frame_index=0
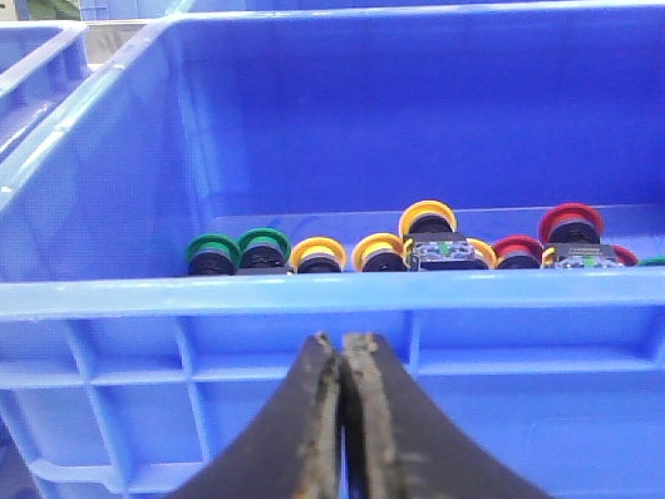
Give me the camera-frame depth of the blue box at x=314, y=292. 170 mm
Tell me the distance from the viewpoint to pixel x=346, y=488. 118 mm
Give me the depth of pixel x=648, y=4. 421 mm
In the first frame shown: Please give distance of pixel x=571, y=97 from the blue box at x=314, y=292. 361 mm
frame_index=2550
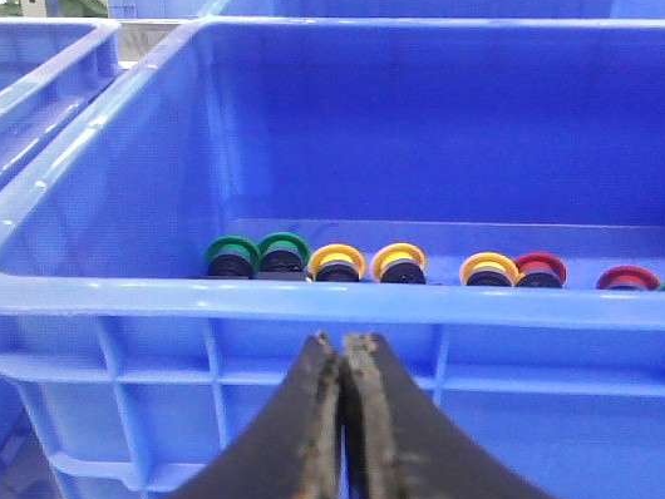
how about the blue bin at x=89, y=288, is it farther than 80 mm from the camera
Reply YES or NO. YES
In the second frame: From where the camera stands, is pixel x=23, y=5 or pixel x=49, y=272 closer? pixel x=49, y=272
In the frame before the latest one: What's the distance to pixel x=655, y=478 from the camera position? 222 mm
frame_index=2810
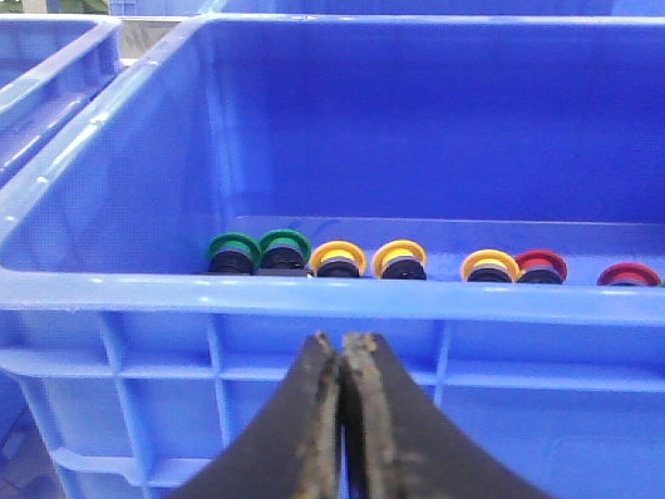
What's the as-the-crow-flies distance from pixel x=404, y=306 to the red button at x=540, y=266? 266 mm
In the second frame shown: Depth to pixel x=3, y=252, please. 193 mm
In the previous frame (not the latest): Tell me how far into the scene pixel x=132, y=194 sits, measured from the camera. 301 mm
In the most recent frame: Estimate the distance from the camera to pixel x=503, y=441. 204 mm
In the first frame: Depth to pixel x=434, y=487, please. 65 mm
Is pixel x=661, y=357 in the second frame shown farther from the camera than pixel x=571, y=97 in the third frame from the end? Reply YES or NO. NO
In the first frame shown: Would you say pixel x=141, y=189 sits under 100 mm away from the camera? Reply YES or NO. NO
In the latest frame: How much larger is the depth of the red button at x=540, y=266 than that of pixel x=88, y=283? 234 mm
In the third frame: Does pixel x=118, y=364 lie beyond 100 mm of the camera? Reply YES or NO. YES
